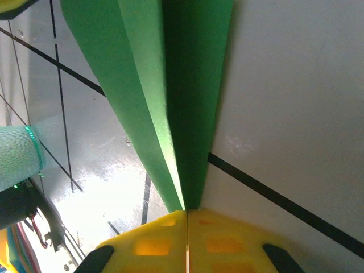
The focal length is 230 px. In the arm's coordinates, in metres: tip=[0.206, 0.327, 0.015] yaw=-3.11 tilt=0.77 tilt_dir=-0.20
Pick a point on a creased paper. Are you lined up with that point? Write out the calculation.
Creased paper: pixel (170, 68)
Spot straight below the gripper: (194, 215)
Offset right in the image: about -0.003 m
Offset up in the image: about 0.060 m
Image right, in the arm's axes = (cos(yaw), sin(yaw)) = (cos(-3.11), sin(-3.11)) = (-1.000, -0.032)
Image up, in the arm's axes = (-sin(yaw), cos(yaw)) = (0.032, -1.000)
Move = offset right * image right + offset up * image up = -0.003 * (-1.000, -0.032) + 0.060 * (0.032, -1.000) = (0.005, -0.060) m
Goal = tip + move = (0.206, 0.327) + (0.005, -0.060) = (0.211, 0.267) m
Distance to move = sqrt(0.005^2 + (-0.060)^2) = 0.060 m
Lined up (within 0.02 m)? 0.060 >= 0.02, so no
